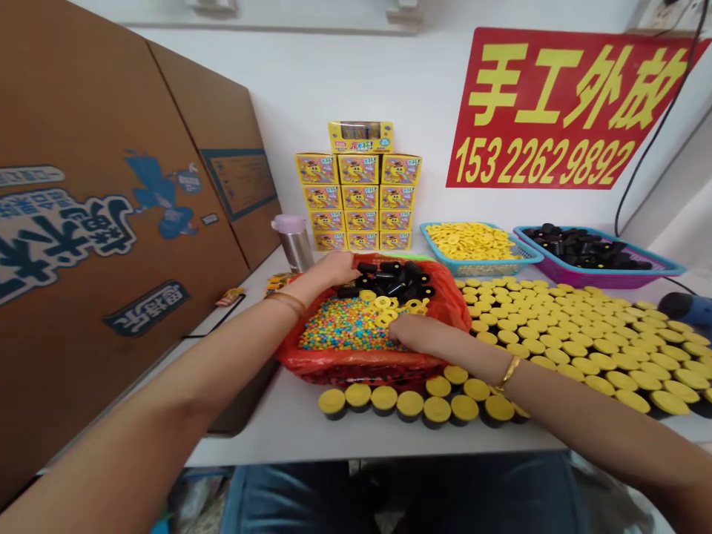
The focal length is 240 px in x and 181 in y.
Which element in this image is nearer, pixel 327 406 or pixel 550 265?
pixel 327 406

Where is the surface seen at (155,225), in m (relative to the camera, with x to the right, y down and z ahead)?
(-0.301, -0.083, 0.412)

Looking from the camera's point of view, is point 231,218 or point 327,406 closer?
point 327,406

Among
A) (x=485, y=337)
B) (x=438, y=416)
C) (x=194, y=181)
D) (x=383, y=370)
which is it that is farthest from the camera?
(x=194, y=181)

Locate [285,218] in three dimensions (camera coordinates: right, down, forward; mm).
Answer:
(-153, -145, 565)

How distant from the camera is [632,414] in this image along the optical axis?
0.17 metres

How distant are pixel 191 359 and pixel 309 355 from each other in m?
0.12

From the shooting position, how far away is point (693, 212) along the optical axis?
22.70 inches

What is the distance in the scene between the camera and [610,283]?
47.4 centimetres

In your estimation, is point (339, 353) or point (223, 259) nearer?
point (339, 353)

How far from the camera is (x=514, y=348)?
0.33 metres

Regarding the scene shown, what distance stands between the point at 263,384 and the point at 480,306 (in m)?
0.40

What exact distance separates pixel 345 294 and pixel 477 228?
492mm

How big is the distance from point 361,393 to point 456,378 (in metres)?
0.13

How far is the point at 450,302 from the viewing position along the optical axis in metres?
0.38

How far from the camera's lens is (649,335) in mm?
326

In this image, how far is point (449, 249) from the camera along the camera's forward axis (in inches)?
24.59

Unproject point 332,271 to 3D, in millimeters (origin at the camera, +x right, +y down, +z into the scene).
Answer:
(-34, 9, 382)

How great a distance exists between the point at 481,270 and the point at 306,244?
46.0 centimetres

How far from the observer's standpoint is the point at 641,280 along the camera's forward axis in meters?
0.46

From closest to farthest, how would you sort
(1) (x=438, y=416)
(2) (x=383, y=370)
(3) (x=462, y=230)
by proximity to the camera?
(1) (x=438, y=416) < (2) (x=383, y=370) < (3) (x=462, y=230)

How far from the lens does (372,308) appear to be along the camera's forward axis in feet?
1.50

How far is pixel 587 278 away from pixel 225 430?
0.74m
